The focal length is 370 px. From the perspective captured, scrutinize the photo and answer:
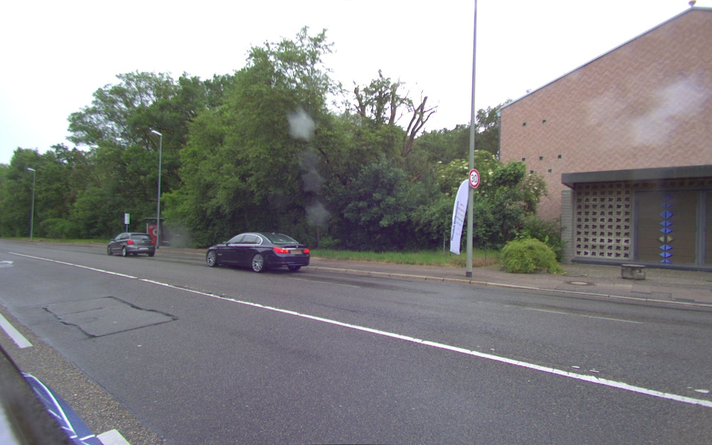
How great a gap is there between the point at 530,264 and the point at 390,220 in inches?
311

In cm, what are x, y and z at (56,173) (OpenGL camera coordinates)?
(-4313, 677, -5427)

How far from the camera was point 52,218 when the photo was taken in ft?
178

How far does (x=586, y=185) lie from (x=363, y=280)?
1239cm

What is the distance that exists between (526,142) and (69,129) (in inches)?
2066

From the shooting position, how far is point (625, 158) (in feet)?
63.1

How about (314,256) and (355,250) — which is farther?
(355,250)

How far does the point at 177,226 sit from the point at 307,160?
62.7 feet

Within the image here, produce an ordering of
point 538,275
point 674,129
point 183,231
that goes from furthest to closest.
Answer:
point 183,231, point 674,129, point 538,275

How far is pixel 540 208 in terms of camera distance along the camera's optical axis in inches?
855

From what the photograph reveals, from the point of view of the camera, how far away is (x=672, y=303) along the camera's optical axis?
8.12 metres

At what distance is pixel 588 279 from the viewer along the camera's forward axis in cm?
1116

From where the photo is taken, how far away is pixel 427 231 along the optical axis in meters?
20.8

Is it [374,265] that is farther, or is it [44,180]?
[44,180]

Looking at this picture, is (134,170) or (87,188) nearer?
(134,170)

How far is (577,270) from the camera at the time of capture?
1351cm

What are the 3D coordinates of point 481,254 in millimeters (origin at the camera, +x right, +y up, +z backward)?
(5948, -1463, -16751)

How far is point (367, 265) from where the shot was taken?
16.2 m

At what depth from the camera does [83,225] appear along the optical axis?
165ft

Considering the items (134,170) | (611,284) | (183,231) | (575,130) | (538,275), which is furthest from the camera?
(134,170)

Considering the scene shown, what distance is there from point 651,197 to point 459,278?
10553 millimetres

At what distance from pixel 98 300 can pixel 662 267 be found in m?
18.8

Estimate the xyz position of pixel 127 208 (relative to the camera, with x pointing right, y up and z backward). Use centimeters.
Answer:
(-2722, 149, -4511)
